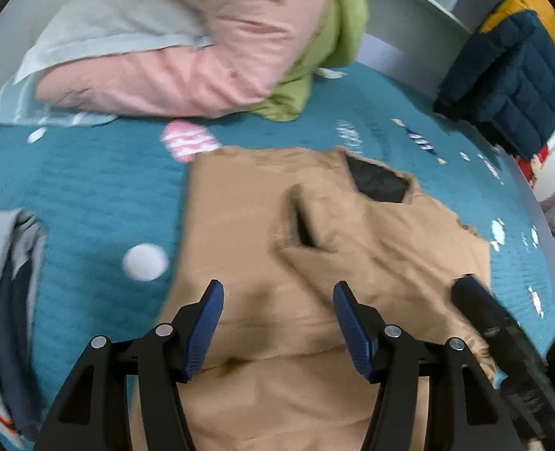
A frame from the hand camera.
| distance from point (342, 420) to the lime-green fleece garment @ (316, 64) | 0.48 m |
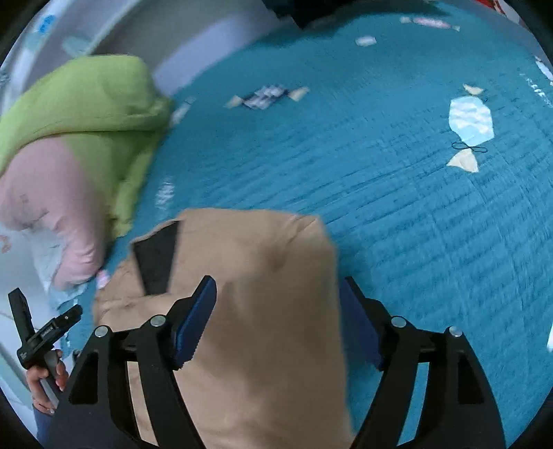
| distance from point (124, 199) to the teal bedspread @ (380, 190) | 0.45 m |
